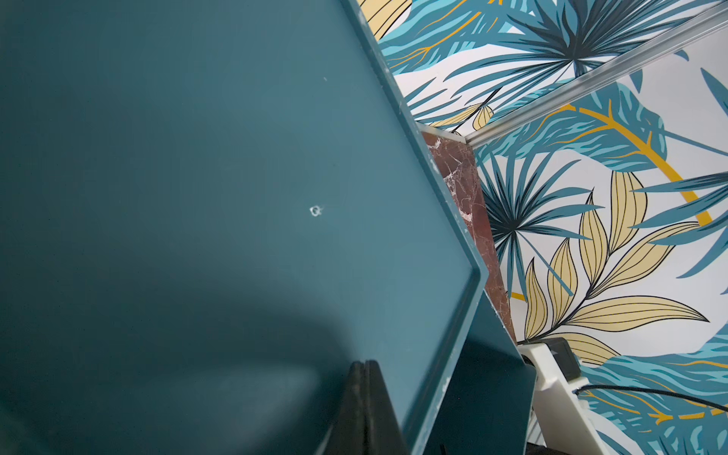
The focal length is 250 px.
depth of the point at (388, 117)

Approx. 14.0cm.

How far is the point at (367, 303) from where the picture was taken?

Approx. 10.7cm.

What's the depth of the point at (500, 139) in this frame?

Approx. 74.0cm.

